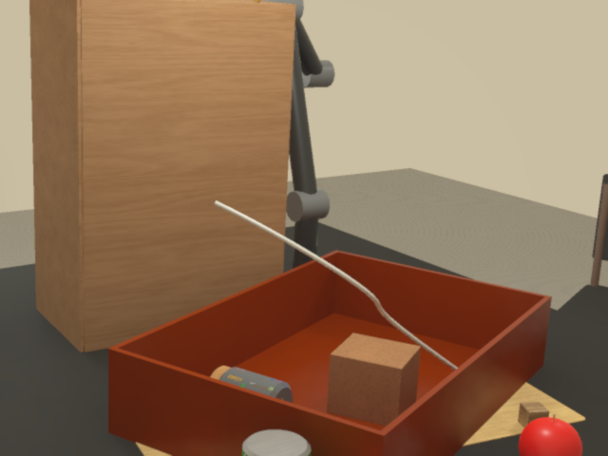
How much distance separates the camera from the point at column 145, row 182 (m)?

1.51

I want to know how far the block @ column 531, row 412 is from the box @ column 372, row 379. I need it in m.

0.23

What depth does the camera see the box @ column 372, row 379 at (m)?

1.31

Which object lies further away from the lens, the block @ column 531, row 412 or the point at column 42, row 130?

point at column 42, row 130

What's the range from the camera to the point at column 368, row 425 (m)?

1.32

How far does the point at column 260, row 161 lie from the point of view of this shot (m)?

1.62

How far does the point at column 456, row 349 lie from the point of view of this shot (m)?

1.61

